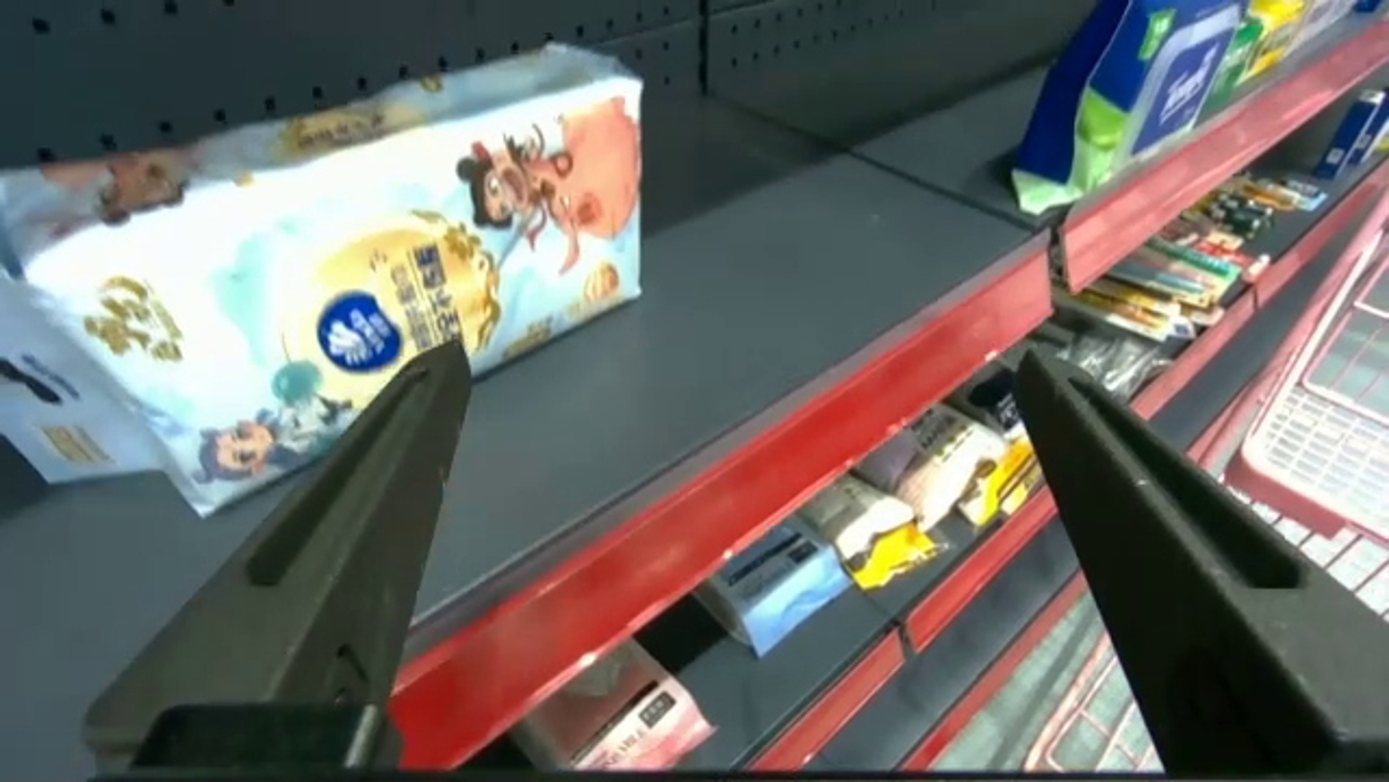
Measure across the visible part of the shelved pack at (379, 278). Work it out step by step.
True span: about 20.0 cm
Endpoints: (79, 348), (639, 218)
Span in pixels = sqrt((639 - 79)^2 + (348 - 218)^2) = 575 px
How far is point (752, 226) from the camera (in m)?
0.41
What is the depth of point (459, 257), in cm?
26.7
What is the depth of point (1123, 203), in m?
0.44
